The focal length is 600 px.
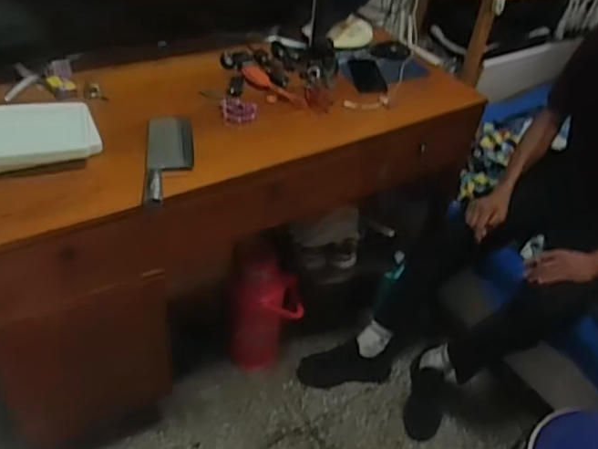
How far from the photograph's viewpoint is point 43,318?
1517 mm

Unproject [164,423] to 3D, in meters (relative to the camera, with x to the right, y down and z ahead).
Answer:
(-0.347, 0.514, 1.549)

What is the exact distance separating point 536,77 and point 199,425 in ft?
4.69

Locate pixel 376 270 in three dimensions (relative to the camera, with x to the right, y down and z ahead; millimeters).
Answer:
(219, 131, 1714)

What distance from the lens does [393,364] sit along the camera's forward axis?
1.70 meters

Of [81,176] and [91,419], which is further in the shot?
[91,419]

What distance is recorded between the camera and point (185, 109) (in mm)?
1302

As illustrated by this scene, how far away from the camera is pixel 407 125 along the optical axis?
134.8cm

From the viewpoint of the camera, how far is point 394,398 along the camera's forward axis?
167.1 centimetres

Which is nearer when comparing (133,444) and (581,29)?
(133,444)

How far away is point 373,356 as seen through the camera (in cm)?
164.1

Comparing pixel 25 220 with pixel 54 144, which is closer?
pixel 25 220

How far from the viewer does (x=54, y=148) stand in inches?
44.37

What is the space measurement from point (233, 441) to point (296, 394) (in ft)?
0.71

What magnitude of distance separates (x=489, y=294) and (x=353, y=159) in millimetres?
529

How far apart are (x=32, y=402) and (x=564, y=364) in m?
1.32

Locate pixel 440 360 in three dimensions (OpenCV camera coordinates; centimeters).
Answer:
(39.3, 37.8, 167.0)

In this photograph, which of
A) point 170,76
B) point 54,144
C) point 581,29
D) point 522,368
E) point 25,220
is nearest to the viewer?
point 25,220

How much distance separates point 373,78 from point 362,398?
0.86 m

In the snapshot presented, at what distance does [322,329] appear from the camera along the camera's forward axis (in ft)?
5.48

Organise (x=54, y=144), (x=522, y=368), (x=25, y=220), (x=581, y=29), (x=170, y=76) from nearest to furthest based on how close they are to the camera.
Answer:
(x=25, y=220) → (x=54, y=144) → (x=170, y=76) → (x=522, y=368) → (x=581, y=29)

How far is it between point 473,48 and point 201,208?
958 mm

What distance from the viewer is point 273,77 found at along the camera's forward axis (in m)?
1.43
